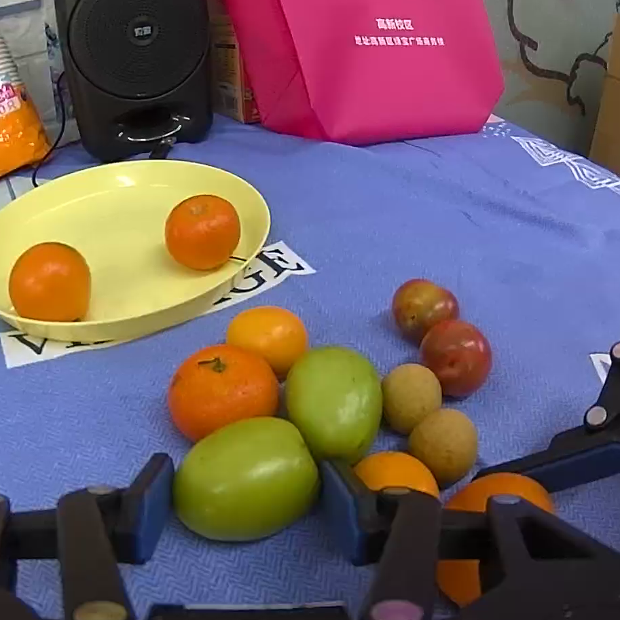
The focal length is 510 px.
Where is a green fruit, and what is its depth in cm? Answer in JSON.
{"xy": [248, 479], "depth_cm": 13.9}
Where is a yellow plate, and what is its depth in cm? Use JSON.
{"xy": [112, 210], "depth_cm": 33.3}
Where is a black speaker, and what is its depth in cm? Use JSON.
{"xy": [131, 5], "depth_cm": 33.0}
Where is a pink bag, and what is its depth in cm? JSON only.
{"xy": [354, 1], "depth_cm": 37.7}
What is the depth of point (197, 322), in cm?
24.4
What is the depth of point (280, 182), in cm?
35.9
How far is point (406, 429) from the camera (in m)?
0.179
